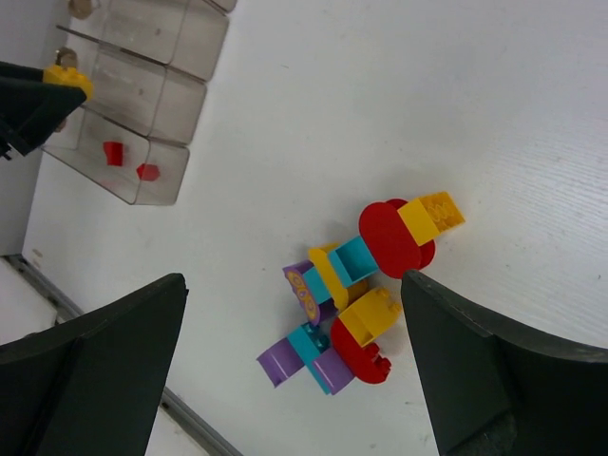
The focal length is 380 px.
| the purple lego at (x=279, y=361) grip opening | 3.3 centimetres |
